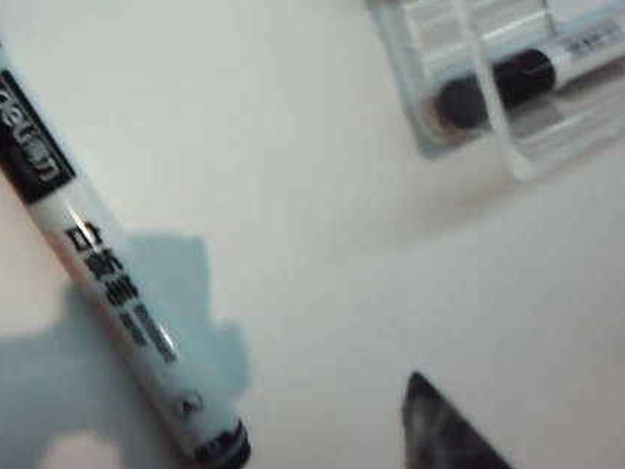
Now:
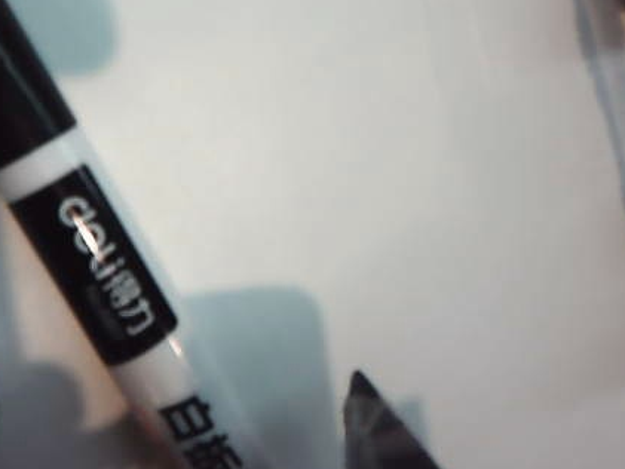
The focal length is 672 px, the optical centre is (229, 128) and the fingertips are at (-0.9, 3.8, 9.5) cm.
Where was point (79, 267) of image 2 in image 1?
[5, 136]
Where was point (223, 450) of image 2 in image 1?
[110, 258]
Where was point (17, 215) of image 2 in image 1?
out of view
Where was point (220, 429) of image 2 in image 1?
[107, 244]
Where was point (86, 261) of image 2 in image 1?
[10, 131]
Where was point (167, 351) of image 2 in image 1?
[67, 192]
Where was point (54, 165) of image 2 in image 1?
out of view
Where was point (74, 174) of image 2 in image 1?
out of view
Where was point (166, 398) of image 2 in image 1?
[69, 223]
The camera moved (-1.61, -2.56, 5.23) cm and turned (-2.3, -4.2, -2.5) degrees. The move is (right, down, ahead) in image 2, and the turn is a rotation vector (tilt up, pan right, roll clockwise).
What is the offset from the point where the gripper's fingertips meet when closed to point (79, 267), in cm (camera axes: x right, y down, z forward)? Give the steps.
Match in image 1: (5, 136)
Lens distortion: small
With the camera's turn undone = (5, 136) rotated by (2.3, 4.2, 2.5) degrees = (59, 101)
Parallax in y = 101 - 267 = -166 px
Pixels from centre = 101 - 128 = -27 px
Depth = (focal length · move down - pixels from centre · move ahead) / parallax = (672 · (-2.56) - (-27) · 5.23) / (-166) = (-1720.32 - (-141.21)) / (-166) = -1579.11 / (-166) = 9.5 cm
Right of the camera = (x - centre x) · depth / focal length = (79 - 229) · 9.5 / 672 = -2.1 cm
Down from the camera = (y - centre y) · depth / focal length = (267 - 128) · 9.5 / 672 = 2.0 cm
Offset = (right, down, depth) - fingertips = (-2.1, 2.0, 9.5) - (-0.9, 3.8, 9.5) = (-1.2, -1.8, 0.0) cm
Between the fingers? maybe
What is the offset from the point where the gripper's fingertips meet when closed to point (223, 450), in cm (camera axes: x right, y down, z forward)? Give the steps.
Match in image 1: (110, 258)
Lens distortion: small
With the camera's turn undone = (110, 258) rotated by (2.3, 4.2, 2.5) degrees = (156, 225)
Parallax in y = 225 - 450 = -225 px
Pixels from centre = 225 - 128 = 97 px
Depth = (focal length · move down - pixels from centre · move ahead) / parallax = (672 · (-2.56) - 97 · 5.23) / (-225) = (-1720.32 - 507.31) / (-225) = -2227.63 / (-225) = 9.9 cm
Right of the camera = (x - centre x) · depth / focal length = (223 - 229) · 9.9 / 672 = -0.1 cm
Down from the camera = (y - centre y) · depth / focal length = (450 - 128) · 9.9 / 672 = 4.7 cm
Offset = (right, down, depth) - fingertips = (-0.1, 4.7, 9.9) - (-0.9, 3.8, 9.5) = (0.8, 0.9, 0.4) cm
Between the fingers? yes
